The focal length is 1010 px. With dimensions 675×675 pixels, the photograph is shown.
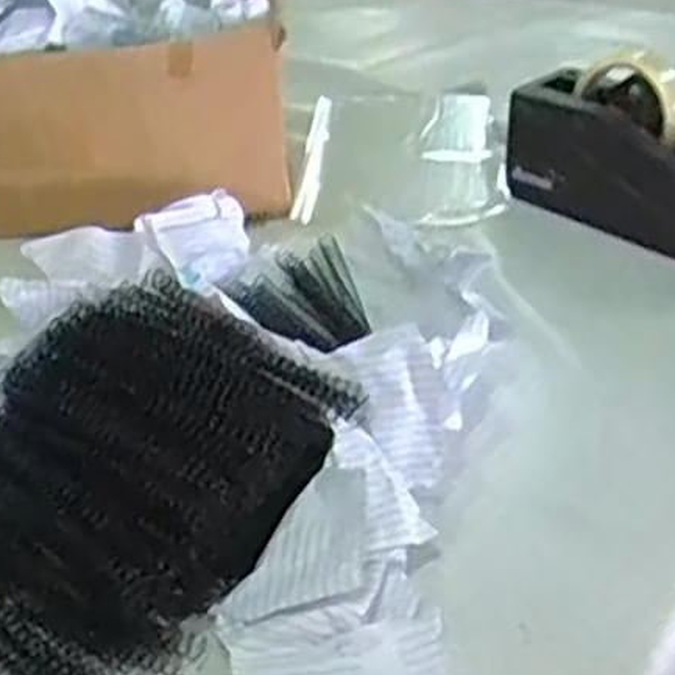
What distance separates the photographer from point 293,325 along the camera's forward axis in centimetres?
69.4

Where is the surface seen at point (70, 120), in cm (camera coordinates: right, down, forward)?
(-19.8, -16.1, 74.9)

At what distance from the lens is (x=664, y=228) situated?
0.753 meters

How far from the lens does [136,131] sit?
0.749m

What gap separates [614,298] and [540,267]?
0.061m

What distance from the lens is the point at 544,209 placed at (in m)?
0.811

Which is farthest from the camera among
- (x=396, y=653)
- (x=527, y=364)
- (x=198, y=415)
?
(x=527, y=364)

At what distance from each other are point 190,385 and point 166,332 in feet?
0.156

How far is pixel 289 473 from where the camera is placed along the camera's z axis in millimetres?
504

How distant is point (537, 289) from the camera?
2.421 ft

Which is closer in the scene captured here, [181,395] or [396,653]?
[396,653]

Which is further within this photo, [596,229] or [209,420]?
[596,229]

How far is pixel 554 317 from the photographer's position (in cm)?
72.1

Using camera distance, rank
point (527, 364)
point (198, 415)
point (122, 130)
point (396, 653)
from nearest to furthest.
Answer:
point (396, 653) → point (198, 415) → point (527, 364) → point (122, 130)

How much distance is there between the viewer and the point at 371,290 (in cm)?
73.4

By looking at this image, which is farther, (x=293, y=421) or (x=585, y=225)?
(x=585, y=225)

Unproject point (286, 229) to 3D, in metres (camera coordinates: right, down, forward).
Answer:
(-0.041, -0.085, 0.804)

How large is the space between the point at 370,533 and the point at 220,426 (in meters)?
0.092

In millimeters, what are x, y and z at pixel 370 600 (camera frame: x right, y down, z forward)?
(16, 125, 481)

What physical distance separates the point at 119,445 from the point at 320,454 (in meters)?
0.103

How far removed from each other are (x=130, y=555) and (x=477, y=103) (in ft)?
2.008

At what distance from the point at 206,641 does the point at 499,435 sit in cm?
23.2

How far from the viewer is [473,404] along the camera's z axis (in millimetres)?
623
